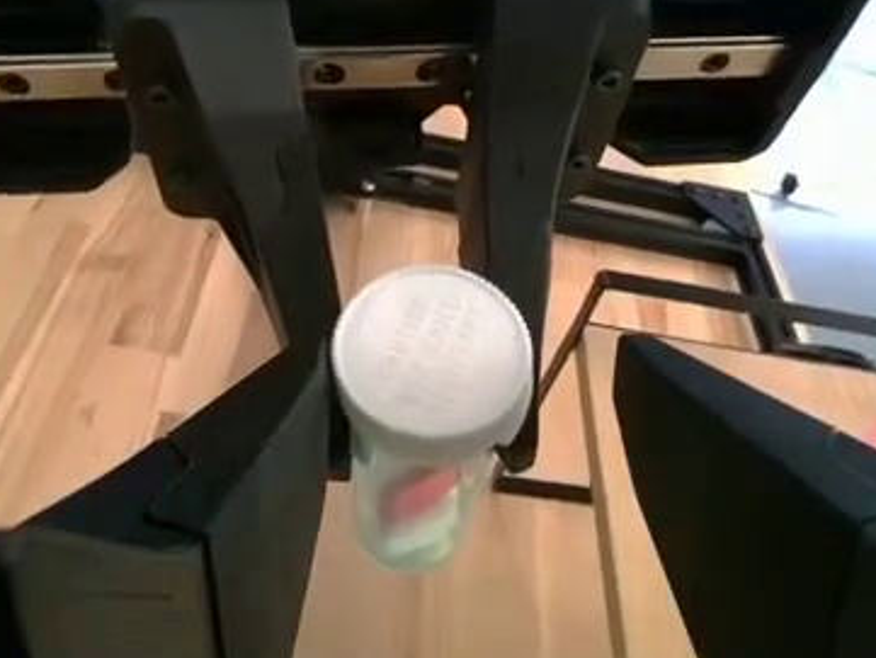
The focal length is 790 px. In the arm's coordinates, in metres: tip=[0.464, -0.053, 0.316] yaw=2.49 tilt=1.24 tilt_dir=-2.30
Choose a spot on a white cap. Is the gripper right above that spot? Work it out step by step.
White cap: at (430, 341)
Going straight down, the gripper lands at: (486, 365)
Gap right in the picture: about -0.010 m
Gap up in the picture: about -0.005 m (measured in the arm's xy plane; from this camera angle, the point appears above the landing spot)
Picture right, in the arm's axes = (cos(yaw), sin(yaw)) = (cos(2.49), sin(2.49)) = (-0.795, 0.606)
Picture up, in the arm's axes = (-sin(yaw), cos(yaw)) = (-0.606, -0.795)
Move = gap right * picture right + gap up * picture up = -0.010 * (-0.795, 0.606) + (-0.005) * (-0.606, -0.795) = (0.011, -0.002) m
Target = tip + move = (0.464, -0.053) + (0.011, -0.002) = (0.475, -0.055) m
Length of the move = sqrt(0.011^2 + (-0.002)^2) = 0.011 m
Lined up (within 0.02 m)? 0.011 < 0.02, so yes
